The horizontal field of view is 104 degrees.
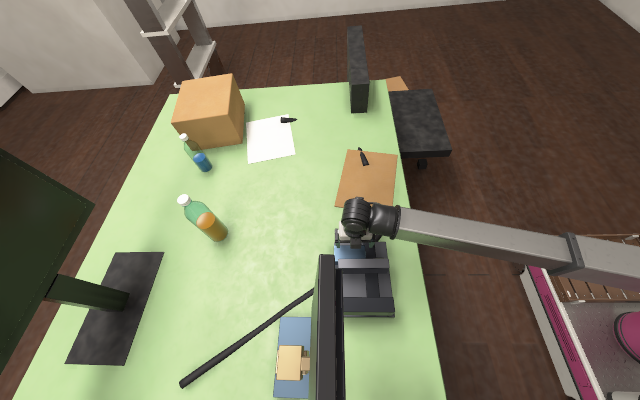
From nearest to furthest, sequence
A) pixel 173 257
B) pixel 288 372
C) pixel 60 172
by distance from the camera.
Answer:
pixel 288 372 → pixel 173 257 → pixel 60 172

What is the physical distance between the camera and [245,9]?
3.433m

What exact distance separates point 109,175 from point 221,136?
184.6 centimetres

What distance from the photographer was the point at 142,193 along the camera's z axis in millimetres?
1109

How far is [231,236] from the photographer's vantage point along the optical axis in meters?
0.960

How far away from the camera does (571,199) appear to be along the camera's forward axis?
1767 mm

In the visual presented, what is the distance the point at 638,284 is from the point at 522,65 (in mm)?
2864

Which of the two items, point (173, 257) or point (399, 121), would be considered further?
point (399, 121)

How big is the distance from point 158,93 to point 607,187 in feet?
13.810

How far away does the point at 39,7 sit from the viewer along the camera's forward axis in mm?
2332

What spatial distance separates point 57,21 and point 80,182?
5.309 ft

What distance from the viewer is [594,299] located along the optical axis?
46.12 inches

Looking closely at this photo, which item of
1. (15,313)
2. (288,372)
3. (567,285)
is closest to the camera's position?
(288,372)

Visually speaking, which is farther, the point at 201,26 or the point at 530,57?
the point at 530,57

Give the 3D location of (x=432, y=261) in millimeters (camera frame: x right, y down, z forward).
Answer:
(730, 399, 1631)

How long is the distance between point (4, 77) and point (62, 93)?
62.4cm

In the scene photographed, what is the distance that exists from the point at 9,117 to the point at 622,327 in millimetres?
5445

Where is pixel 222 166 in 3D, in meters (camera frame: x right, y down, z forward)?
(-0.446, -0.153, 1.150)

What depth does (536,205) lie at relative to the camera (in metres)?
1.767

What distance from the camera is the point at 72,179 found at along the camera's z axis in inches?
90.57

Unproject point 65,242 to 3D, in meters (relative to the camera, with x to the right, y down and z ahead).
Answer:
(-0.688, 0.115, 0.679)

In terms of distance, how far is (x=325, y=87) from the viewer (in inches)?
54.45

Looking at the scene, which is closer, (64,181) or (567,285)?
(567,285)
